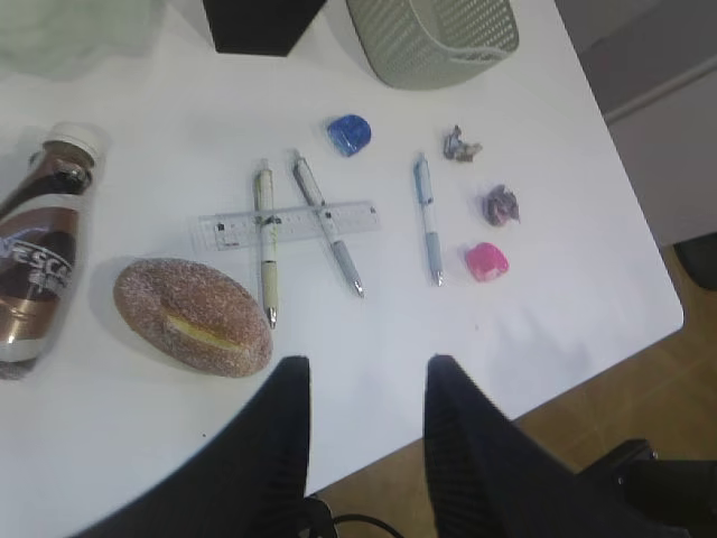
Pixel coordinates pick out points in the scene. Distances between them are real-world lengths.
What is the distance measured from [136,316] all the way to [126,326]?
0.04 m

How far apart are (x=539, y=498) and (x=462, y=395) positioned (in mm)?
29

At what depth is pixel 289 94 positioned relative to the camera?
523 mm

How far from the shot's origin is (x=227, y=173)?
18.22 inches

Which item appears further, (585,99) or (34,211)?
(585,99)

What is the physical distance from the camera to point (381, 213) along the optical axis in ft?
1.77

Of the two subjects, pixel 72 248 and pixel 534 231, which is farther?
pixel 534 231

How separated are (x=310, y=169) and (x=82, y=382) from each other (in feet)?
0.84

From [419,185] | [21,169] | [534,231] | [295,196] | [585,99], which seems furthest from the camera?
[585,99]

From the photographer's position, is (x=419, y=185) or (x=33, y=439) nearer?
(x=33, y=439)

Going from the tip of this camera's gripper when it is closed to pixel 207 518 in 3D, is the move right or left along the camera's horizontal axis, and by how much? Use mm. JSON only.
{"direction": "left", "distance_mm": 20}

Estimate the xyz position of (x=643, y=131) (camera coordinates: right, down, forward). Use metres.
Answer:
(0.802, -0.338, 1.573)

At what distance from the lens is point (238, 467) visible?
0.08m

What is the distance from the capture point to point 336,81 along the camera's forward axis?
560mm

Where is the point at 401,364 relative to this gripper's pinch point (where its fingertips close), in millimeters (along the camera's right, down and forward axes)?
(35, 71, 379)

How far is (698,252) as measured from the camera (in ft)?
7.34

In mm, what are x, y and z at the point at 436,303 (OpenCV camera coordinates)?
(75, 51, 543)

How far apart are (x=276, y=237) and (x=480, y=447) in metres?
0.39

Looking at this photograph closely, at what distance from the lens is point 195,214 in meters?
0.44

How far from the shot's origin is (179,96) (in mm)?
461

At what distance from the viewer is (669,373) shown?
6.253 feet

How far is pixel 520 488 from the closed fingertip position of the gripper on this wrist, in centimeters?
5.3

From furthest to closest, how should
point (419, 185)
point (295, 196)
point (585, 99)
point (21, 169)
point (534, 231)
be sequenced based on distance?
point (585, 99)
point (534, 231)
point (419, 185)
point (295, 196)
point (21, 169)

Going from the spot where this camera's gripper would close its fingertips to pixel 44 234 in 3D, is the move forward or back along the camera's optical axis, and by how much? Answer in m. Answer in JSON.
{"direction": "forward", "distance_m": 0.204}

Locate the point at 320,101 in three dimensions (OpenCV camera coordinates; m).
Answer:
(-0.038, -0.147, 0.542)

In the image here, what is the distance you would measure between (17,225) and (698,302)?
2396mm

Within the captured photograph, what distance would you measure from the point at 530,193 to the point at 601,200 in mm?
143
